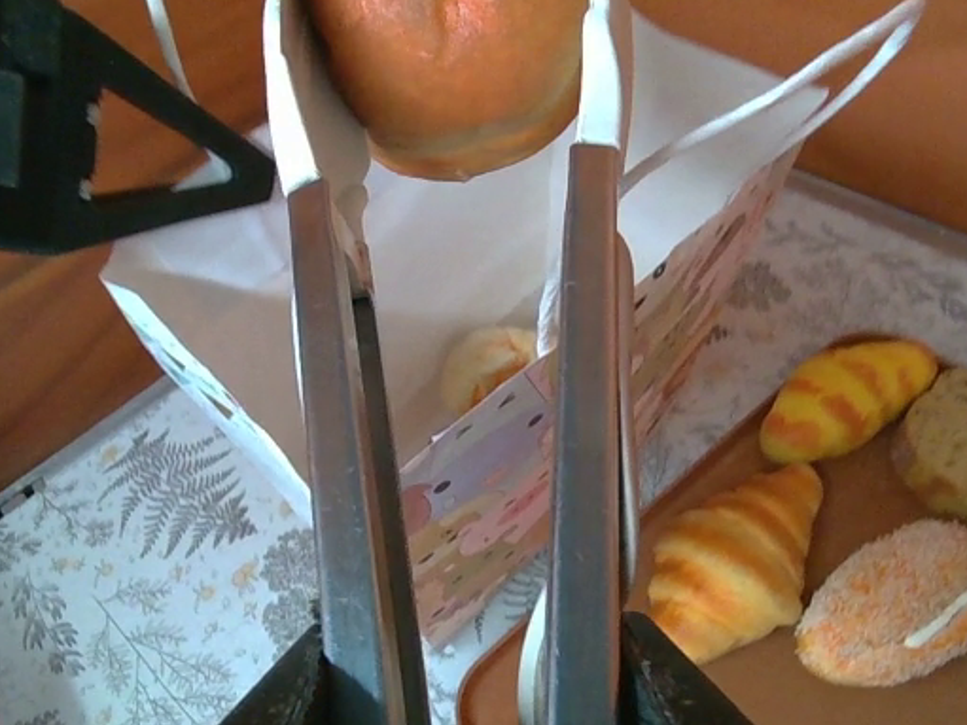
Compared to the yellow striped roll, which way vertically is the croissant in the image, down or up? Down.
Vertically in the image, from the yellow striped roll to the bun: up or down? Up.
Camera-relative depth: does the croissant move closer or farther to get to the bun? Closer.
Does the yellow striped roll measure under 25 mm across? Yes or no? No.
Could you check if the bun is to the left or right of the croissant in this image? Left.
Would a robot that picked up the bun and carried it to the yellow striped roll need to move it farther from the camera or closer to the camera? Farther.
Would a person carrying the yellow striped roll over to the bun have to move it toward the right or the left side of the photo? Left.
